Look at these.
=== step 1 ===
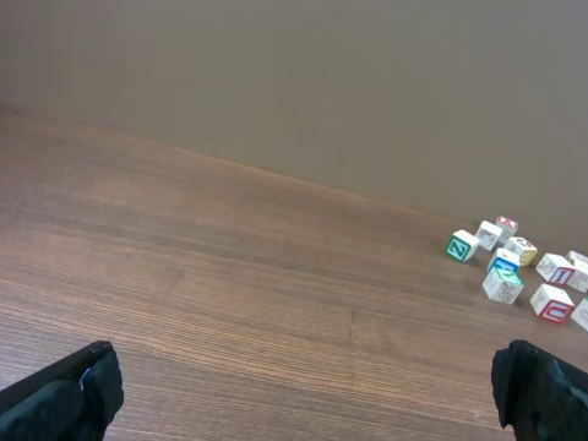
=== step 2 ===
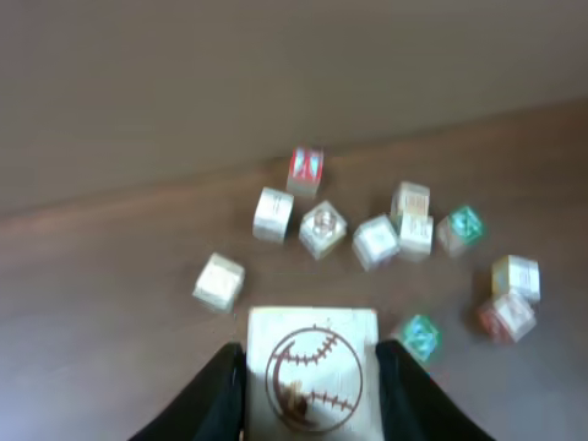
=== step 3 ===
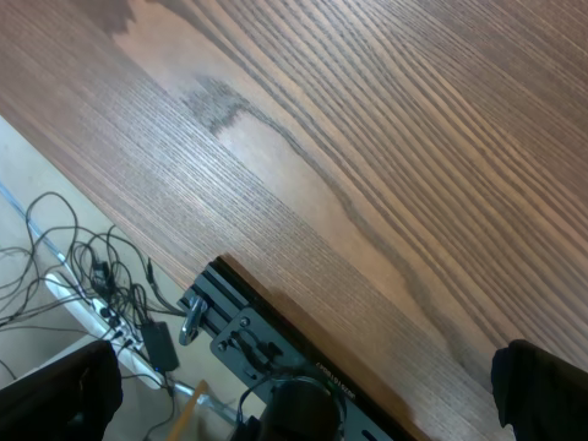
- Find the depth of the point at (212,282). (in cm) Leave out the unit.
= 36.6
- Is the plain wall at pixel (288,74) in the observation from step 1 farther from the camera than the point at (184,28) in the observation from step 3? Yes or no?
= yes
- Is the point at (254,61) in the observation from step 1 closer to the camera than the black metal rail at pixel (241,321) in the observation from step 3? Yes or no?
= no
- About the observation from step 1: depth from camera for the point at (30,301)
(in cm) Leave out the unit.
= 30.9
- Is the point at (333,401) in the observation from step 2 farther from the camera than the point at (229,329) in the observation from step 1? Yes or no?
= no
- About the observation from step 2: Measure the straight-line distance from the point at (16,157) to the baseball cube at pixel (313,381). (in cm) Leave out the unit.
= 31.4
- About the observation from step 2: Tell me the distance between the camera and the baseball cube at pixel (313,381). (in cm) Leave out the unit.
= 8.4
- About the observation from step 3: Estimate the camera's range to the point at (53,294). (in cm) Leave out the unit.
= 167.8
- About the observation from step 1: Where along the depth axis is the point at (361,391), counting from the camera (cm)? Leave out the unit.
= 30.8
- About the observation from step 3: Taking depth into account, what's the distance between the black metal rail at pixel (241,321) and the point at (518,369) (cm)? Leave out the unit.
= 29.1
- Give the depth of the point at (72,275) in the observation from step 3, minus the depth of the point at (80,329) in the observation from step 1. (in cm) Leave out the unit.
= 132.2
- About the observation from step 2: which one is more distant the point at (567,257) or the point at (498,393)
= point at (567,257)
